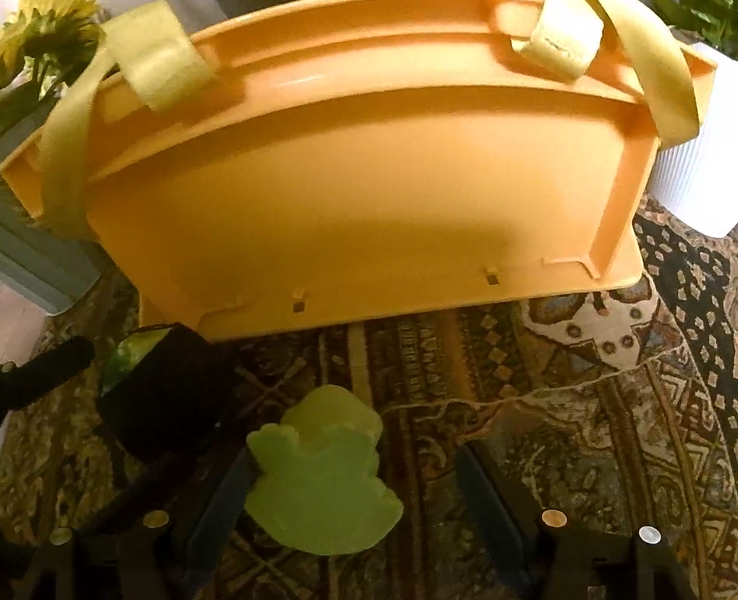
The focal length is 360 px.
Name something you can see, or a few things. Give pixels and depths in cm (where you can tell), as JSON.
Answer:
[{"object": "pale green frog-shaped soft toy", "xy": [320, 486], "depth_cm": 10.2}, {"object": "green plant", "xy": [723, 159]}, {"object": "patterned rug", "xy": [641, 416], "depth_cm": 12.7}, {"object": "basket", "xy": [349, 182], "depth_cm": 12.9}]

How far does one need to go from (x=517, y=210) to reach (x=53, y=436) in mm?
300

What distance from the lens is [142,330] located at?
5.11 inches

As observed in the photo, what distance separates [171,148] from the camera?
0.339 feet

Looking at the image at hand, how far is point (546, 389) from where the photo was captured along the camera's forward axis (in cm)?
14.5

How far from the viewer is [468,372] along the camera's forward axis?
0.510 feet

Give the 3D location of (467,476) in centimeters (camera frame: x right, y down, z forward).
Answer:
(3.1, 5.3, 9.8)

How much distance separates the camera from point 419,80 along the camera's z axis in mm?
90

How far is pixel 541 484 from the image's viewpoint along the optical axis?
4.66 inches

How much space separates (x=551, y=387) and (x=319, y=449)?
107 millimetres

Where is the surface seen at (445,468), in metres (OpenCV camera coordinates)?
(0.031, 0.066, 0.129)

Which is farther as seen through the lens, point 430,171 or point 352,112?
point 430,171

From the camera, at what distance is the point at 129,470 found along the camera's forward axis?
13.9 centimetres

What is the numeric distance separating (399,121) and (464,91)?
0.97 inches

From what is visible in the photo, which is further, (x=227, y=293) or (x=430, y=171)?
(x=227, y=293)

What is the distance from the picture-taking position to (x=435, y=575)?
0.10m

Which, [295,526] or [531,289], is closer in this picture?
[295,526]

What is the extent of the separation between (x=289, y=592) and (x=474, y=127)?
18.6 centimetres
